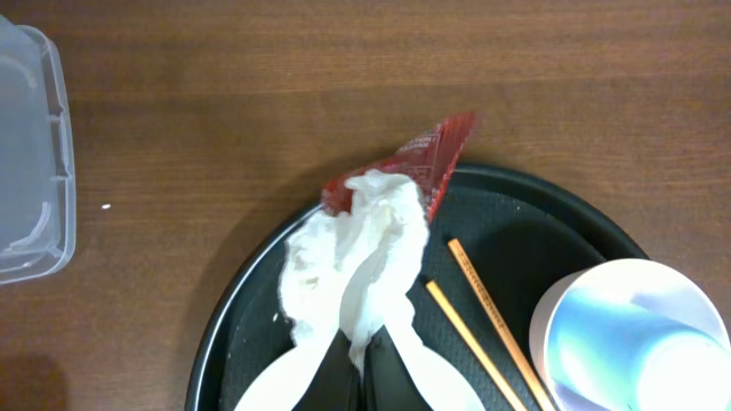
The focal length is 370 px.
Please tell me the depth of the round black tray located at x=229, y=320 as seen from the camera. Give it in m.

Maybe 0.261 m.

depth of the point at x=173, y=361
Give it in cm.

26.9 cm from the camera.

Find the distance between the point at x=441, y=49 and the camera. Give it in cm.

The point at x=441, y=49 sits about 30.9 cm away.

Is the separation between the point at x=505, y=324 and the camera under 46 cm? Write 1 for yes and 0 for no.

1

